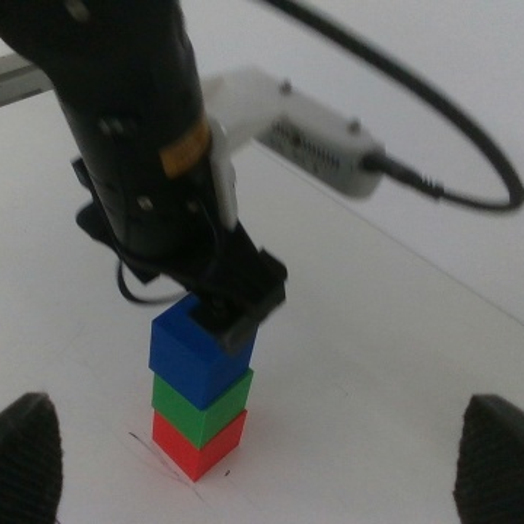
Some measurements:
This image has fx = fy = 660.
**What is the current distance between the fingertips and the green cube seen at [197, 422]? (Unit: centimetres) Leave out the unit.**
33

